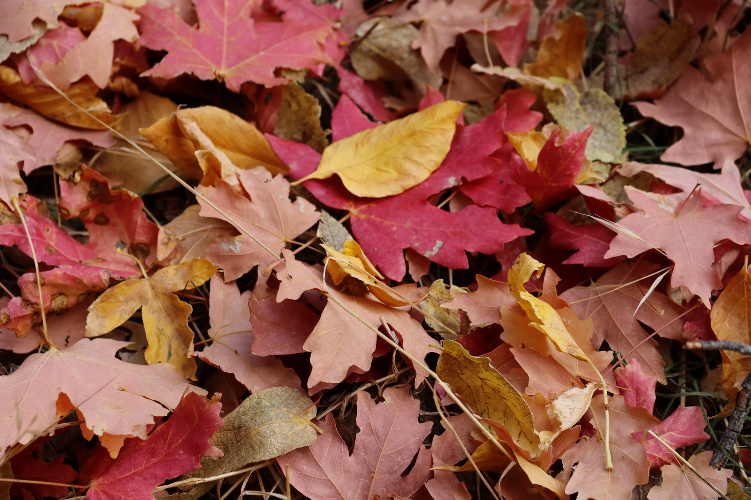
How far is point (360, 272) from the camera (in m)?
0.626
